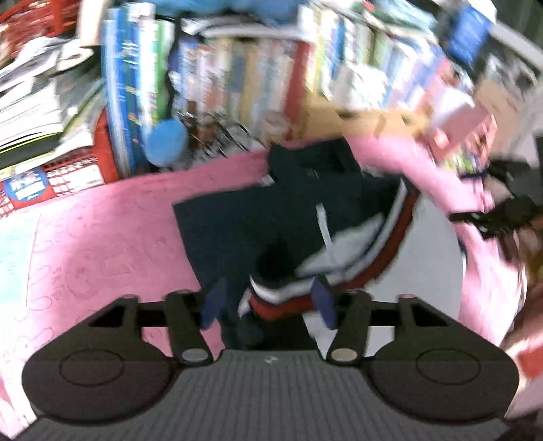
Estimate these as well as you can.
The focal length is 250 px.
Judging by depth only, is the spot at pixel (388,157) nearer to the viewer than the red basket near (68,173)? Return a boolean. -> False
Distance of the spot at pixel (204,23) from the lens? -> 26.7 centimetres.
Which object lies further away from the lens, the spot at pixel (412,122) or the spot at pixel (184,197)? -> The spot at pixel (412,122).
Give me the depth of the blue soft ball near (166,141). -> 31.9 centimetres.
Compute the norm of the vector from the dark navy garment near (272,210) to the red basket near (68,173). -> 31.5 centimetres.
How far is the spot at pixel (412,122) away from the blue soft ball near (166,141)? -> 59.3 centimetres.
